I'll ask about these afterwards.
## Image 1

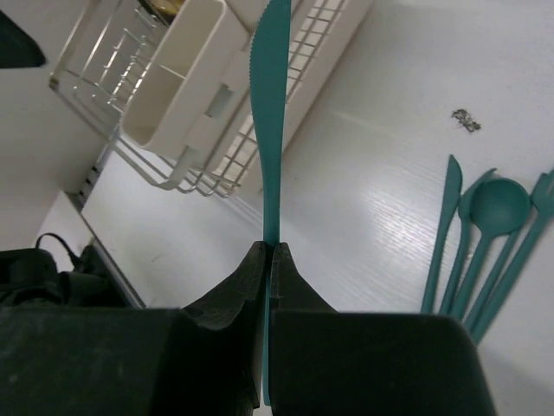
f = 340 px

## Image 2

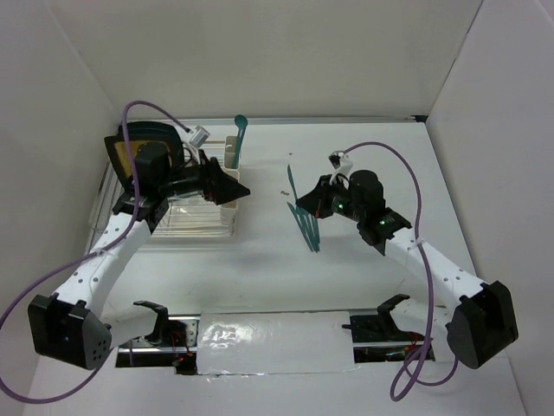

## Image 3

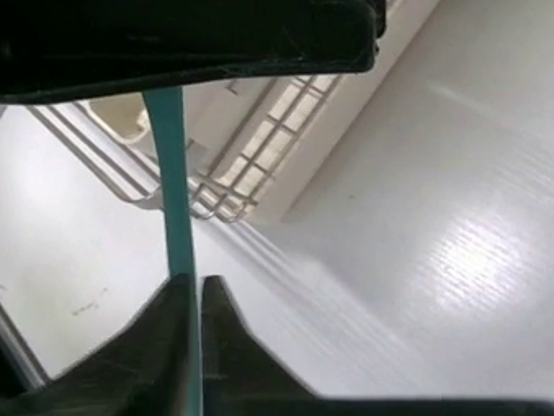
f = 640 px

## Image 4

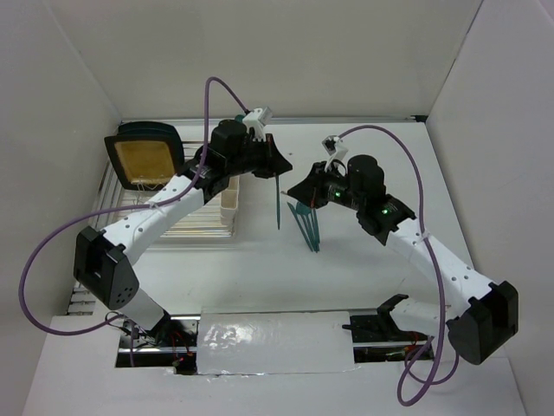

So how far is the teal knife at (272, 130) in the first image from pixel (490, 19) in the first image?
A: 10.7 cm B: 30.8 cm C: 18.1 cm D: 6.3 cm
B
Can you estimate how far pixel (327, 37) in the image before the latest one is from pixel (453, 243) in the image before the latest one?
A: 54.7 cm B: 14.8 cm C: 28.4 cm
C
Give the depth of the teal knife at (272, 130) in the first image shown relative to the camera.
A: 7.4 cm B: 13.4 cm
B
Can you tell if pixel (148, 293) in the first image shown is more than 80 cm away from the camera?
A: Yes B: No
B
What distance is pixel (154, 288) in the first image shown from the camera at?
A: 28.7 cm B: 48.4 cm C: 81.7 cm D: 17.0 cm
B
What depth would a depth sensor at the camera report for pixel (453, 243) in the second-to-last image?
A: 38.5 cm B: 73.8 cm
A
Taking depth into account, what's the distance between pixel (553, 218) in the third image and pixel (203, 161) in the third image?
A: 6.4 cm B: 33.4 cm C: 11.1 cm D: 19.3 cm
D
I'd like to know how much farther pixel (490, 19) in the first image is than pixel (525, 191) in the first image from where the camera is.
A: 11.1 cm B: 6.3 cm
B
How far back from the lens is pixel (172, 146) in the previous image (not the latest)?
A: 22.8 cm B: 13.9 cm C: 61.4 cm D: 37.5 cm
B
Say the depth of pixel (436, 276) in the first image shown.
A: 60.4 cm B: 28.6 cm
B
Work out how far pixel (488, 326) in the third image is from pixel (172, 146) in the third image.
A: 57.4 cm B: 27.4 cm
B
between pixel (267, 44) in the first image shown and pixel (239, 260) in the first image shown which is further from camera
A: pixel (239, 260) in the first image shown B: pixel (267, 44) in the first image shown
A
